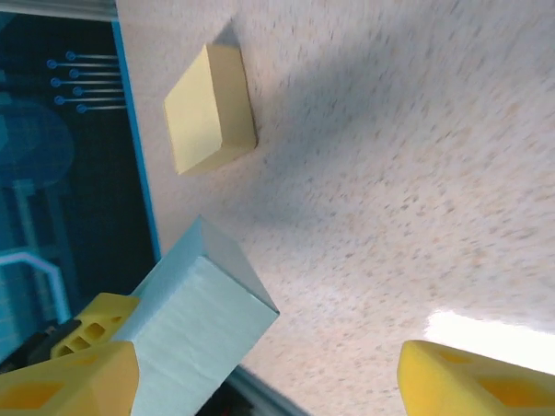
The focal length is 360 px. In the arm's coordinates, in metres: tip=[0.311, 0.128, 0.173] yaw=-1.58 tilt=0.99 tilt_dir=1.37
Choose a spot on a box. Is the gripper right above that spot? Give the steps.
Box: pixel (196, 322)
Going straight down, the gripper lands at: (541, 237)
Gap right in the picture ≈ -0.054 m
Gap up in the picture ≈ -0.018 m
Picture right, in the arm's axes = (cos(yaw), sin(yaw)) = (cos(-1.58), sin(-1.58)) = (-0.009, -1.000)
Picture up, in the arm's axes = (-sin(yaw), cos(yaw)) = (1.000, -0.009)
Move = gap right * picture right + gap up * picture up = -0.054 * (-0.009, -1.000) + (-0.018) * (1.000, -0.009) = (-0.018, 0.054) m
Target = tip + move = (0.311, 0.128) + (-0.018, 0.054) = (0.293, 0.182) m
Distance to move = sqrt((-0.018)^2 + 0.054^2) = 0.057 m
Lined up (within 0.02 m)? 0.057 >= 0.02, so no
